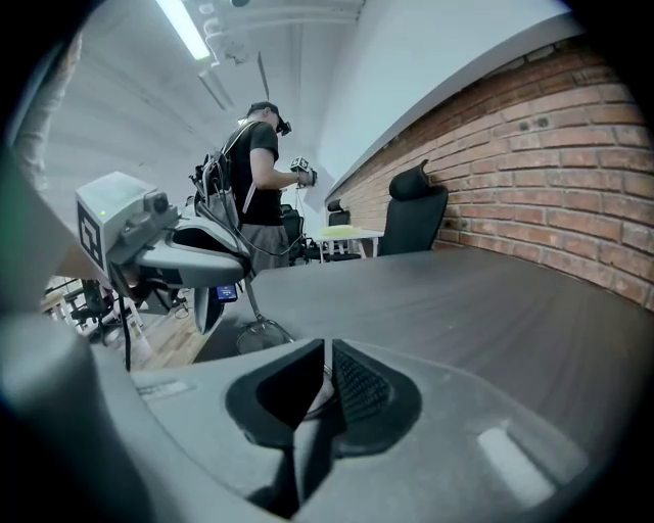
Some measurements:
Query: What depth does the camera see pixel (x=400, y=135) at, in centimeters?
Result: 82 cm
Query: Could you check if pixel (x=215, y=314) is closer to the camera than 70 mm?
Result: no
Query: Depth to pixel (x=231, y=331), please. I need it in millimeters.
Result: 171 mm
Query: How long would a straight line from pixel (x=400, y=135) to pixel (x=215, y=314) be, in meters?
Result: 1.29 m
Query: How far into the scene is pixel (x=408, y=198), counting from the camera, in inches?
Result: 30 in
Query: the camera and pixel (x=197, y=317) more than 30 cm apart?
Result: no
